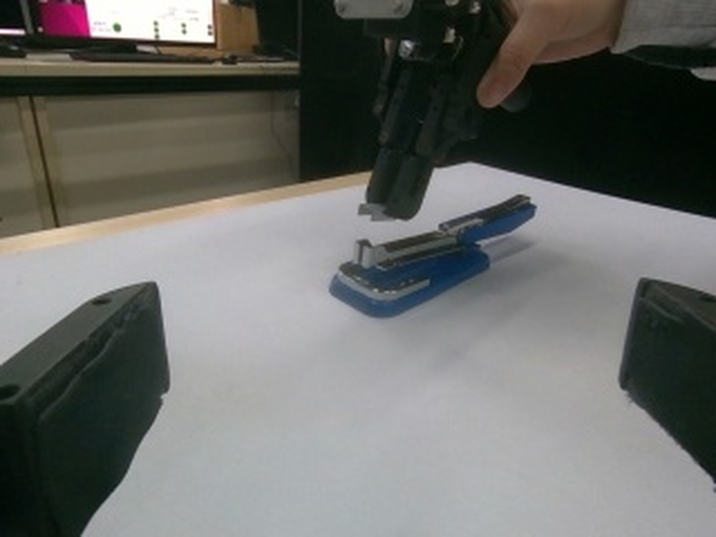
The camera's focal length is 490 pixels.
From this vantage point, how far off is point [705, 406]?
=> The picture puts point [705, 406] at a depth of 76 mm.
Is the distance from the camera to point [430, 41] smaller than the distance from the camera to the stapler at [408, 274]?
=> yep
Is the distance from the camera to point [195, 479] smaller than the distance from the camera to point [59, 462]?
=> nope
